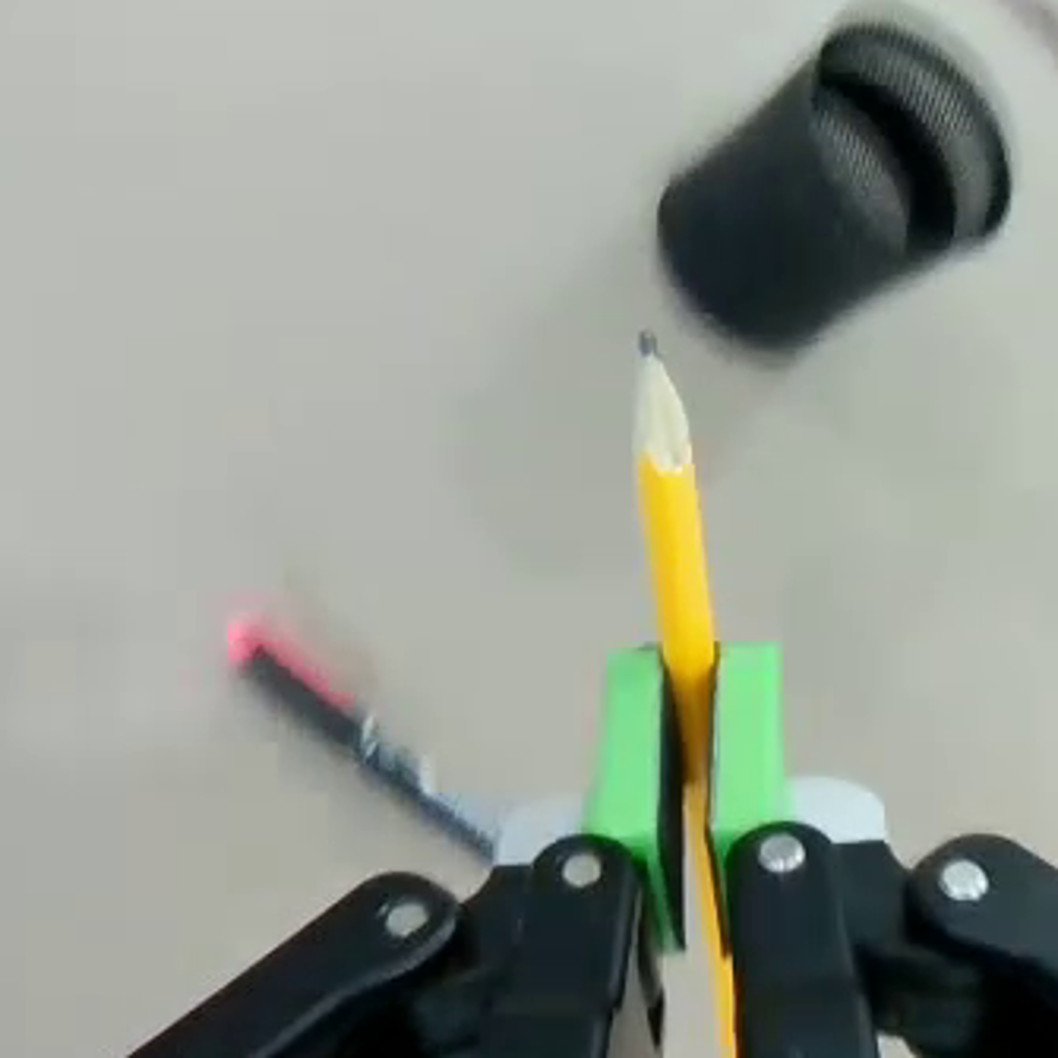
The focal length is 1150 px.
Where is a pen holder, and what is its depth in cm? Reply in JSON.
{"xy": [819, 222], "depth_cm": 34.3}
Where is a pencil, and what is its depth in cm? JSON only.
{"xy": [671, 513], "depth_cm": 13.9}
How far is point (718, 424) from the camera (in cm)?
40.6
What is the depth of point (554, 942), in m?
0.096
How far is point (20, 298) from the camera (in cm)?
30.3
